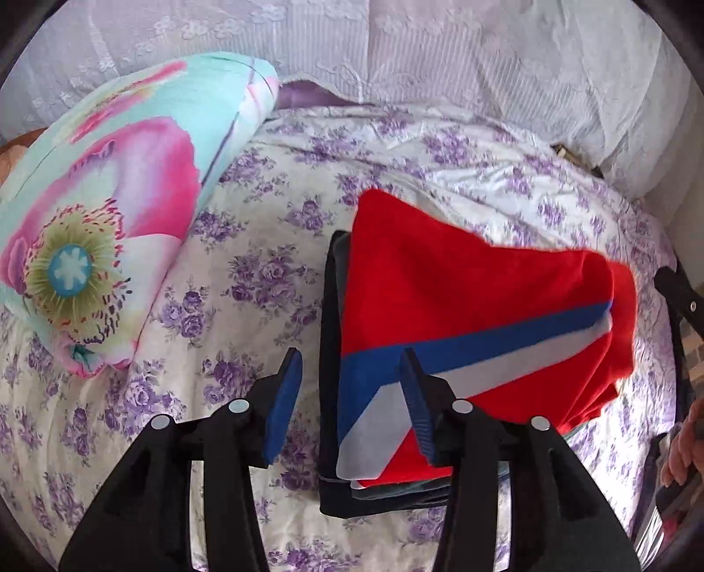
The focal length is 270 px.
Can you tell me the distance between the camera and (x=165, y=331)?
181mm

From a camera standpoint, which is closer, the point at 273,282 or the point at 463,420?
the point at 463,420

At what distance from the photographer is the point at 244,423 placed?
0.07 m

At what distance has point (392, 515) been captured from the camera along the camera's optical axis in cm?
15.3

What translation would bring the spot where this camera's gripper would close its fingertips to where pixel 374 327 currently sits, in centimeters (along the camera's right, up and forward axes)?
(1.4, 1.3, 2.2)

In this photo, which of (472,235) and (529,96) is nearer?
(472,235)

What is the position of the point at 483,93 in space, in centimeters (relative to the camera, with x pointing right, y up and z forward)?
(19.4, 28.3, 28.2)

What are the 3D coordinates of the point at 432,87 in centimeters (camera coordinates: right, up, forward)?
(12.0, 29.4, 30.1)

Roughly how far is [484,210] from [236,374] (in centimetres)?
33.0

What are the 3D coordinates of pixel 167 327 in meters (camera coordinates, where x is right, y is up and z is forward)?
(-0.149, -0.032, 0.184)

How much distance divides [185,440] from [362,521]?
16.7cm

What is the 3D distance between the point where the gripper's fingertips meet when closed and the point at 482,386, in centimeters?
8.1

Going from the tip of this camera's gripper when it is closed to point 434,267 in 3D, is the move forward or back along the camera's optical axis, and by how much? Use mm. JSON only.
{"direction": "forward", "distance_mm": 26}

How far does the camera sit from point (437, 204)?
0.30 meters

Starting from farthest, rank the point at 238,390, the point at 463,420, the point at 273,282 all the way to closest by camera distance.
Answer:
the point at 273,282, the point at 238,390, the point at 463,420

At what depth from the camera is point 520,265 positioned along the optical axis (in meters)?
0.15

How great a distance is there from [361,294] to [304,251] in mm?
118

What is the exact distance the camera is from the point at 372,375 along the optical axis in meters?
0.14

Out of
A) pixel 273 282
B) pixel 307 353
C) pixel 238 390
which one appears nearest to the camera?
pixel 238 390

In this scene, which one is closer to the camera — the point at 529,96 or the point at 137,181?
the point at 137,181

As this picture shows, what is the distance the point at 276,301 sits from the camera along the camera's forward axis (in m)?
0.23

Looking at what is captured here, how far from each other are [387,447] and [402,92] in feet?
1.41

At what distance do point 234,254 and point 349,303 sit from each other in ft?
0.47

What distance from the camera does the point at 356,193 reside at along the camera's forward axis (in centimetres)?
30.3

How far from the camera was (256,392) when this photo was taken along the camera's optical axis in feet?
0.28

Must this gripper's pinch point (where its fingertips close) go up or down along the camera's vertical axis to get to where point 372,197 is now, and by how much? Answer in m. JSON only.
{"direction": "up", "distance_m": 0.099}

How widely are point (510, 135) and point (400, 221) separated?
0.30 metres
